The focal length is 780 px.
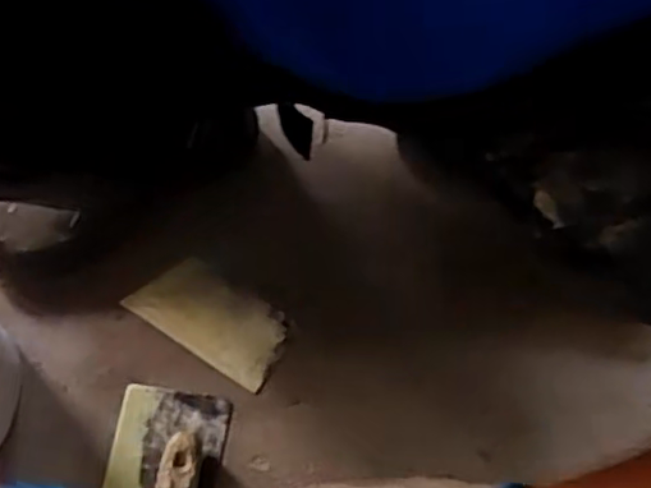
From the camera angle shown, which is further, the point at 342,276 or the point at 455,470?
the point at 342,276

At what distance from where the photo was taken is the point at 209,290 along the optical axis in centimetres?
70.2

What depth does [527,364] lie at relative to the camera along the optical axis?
691 millimetres

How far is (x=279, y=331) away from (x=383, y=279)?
0.358 ft

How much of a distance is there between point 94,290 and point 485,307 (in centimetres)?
35.0

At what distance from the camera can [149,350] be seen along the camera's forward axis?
675 mm

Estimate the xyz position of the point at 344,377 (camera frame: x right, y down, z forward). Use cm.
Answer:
(1.6, 11.4, 66.8)

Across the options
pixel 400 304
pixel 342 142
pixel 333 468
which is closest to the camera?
pixel 333 468

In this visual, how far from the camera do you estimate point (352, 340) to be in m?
0.69

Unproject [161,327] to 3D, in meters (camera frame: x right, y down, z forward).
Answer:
(-0.145, 0.074, 0.684)

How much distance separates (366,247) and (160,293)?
0.643 ft

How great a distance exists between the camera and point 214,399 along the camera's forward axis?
0.66 m

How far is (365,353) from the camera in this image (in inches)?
26.84

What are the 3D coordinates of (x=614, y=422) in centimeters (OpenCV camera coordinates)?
(24.5, 15.1, 67.1)

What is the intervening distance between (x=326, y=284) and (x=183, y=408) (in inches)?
6.74

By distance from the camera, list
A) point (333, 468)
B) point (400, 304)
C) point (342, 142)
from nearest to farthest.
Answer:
1. point (333, 468)
2. point (400, 304)
3. point (342, 142)

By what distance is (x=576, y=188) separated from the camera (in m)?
0.37

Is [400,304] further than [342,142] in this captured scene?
No

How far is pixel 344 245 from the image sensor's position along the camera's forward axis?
2.423 feet

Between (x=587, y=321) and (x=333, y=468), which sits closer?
(x=333, y=468)

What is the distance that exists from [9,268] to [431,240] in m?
0.38

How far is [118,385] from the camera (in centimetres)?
66.0

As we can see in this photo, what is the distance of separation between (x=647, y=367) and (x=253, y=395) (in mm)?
344
